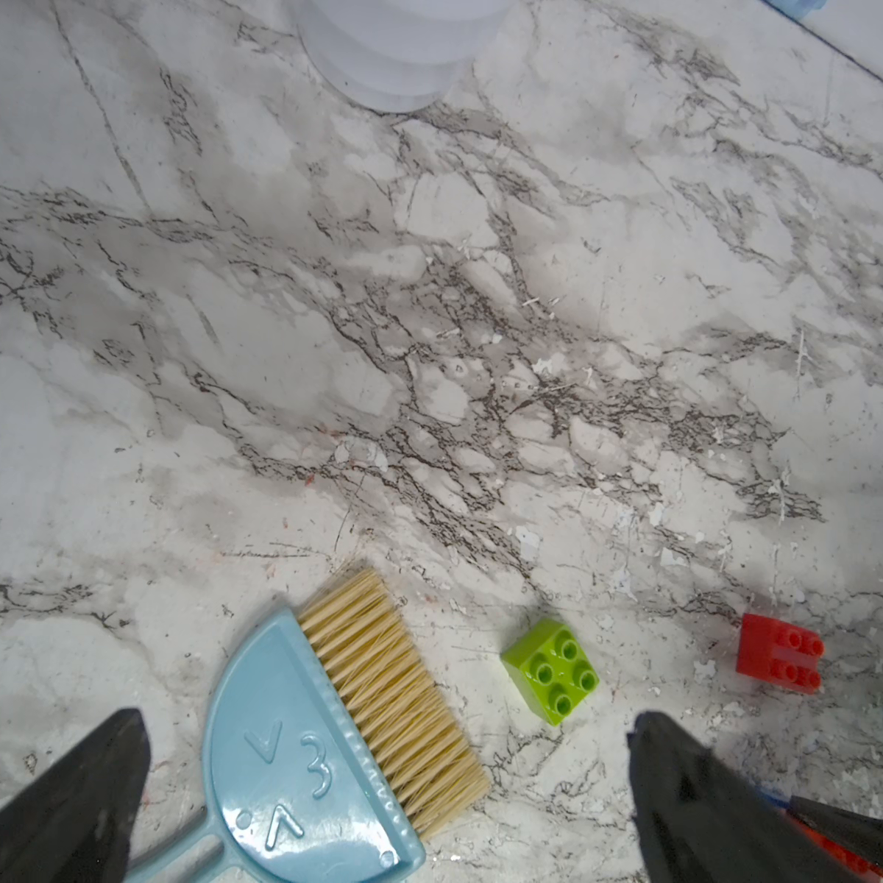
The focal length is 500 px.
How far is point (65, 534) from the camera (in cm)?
20.7
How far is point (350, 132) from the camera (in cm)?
26.0
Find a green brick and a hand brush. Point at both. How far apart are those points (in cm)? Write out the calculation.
Green brick: pixel (547, 664), depth ≈ 22.8 cm
Hand brush: pixel (341, 764), depth ≈ 21.6 cm
Gap across the image ≈ 10.0 cm
Depth gap = 22.8 - 21.6 = 1.2 cm
Total distance = sqrt(gap across the image^2 + depth gap^2) = sqrt(10.0^2 + 1.2^2) = 10.1 cm
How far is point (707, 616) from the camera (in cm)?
27.9
